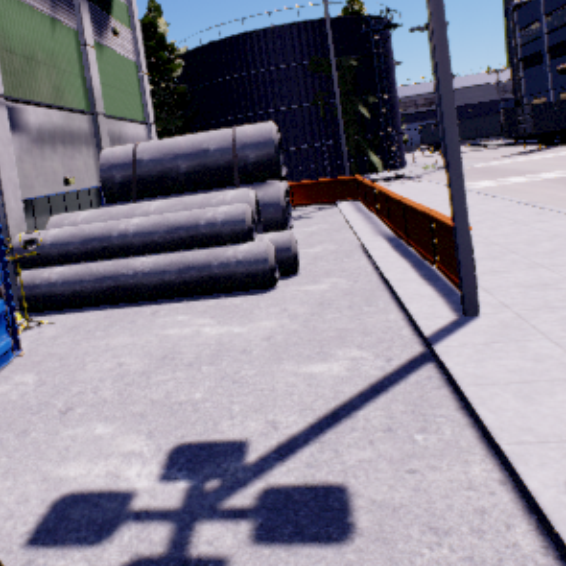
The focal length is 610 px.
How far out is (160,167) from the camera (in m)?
18.1

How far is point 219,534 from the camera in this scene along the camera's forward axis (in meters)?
4.78

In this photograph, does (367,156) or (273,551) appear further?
(367,156)

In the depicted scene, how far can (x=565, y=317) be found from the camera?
8670 millimetres

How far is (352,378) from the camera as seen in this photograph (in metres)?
7.62

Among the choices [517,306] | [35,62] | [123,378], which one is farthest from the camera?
[35,62]

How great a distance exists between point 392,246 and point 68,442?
1042cm

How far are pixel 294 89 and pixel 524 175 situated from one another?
19.4m

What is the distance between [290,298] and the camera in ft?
39.1

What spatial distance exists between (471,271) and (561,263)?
3.45 meters

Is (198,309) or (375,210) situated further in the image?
(375,210)

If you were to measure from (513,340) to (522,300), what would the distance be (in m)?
1.85

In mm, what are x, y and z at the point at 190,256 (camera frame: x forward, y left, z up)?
(12868, 2001, 597)

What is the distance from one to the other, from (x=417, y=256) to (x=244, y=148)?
667 centimetres

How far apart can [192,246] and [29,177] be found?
5459 mm

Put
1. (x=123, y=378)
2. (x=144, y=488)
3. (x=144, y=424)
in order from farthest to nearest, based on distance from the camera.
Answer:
(x=123, y=378)
(x=144, y=424)
(x=144, y=488)

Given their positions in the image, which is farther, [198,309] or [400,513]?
[198,309]

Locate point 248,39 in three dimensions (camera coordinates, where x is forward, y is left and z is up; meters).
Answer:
(45.28, 2.72, 18.59)

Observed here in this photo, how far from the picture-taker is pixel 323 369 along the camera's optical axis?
802 cm

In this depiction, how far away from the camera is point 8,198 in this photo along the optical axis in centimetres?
1351

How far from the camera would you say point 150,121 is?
28.5 m

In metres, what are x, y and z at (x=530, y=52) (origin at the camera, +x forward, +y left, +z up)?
(73.12, -27.08, 26.29)

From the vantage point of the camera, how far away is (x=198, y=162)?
18093mm
